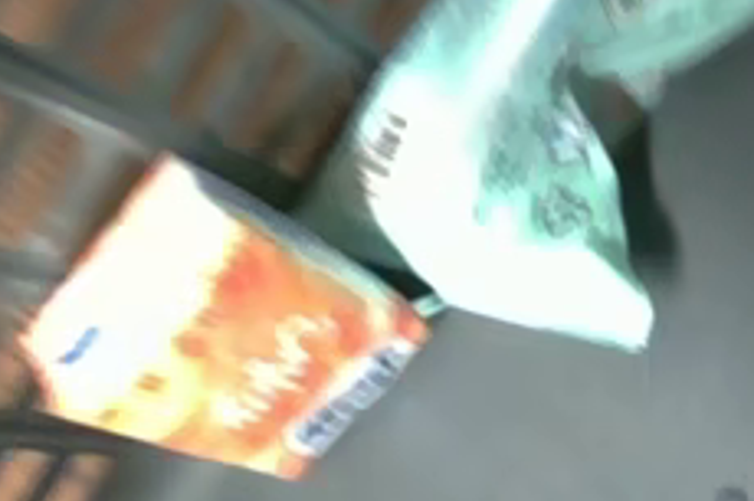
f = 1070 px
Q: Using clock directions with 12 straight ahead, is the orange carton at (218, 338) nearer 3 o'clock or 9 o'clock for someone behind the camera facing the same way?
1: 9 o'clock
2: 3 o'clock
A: 1
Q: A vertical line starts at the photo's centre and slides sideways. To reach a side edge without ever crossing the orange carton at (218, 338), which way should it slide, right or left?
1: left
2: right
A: 2
